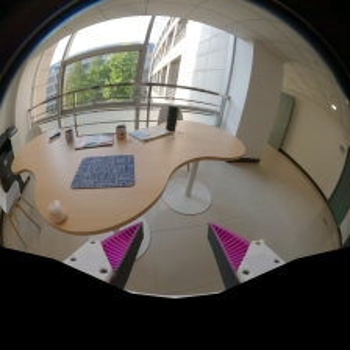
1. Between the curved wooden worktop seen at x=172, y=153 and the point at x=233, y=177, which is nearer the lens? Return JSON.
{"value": "curved wooden worktop seen at x=172, y=153"}
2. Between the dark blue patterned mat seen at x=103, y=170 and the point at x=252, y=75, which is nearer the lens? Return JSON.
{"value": "dark blue patterned mat seen at x=103, y=170"}
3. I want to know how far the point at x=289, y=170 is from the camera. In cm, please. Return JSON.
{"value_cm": 267.6}
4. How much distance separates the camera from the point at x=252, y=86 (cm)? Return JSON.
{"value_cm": 159.1}
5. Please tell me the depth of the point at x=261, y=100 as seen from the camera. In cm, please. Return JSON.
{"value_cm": 177.5}
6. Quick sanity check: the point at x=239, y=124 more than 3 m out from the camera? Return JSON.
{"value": false}
